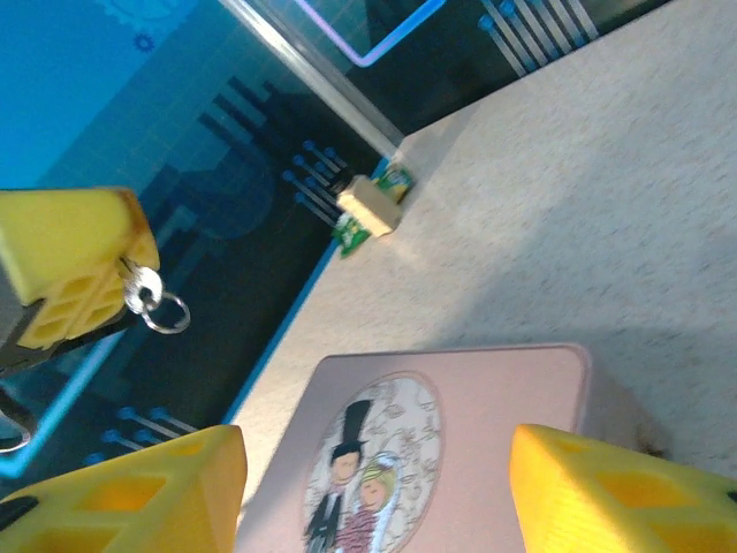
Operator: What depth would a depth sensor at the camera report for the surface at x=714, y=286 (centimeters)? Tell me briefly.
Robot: Looks like 26.0 centimetres.
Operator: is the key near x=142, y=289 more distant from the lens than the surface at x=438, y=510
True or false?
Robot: false
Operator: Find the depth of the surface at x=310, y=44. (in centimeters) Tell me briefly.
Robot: 80.4 centimetres or so.
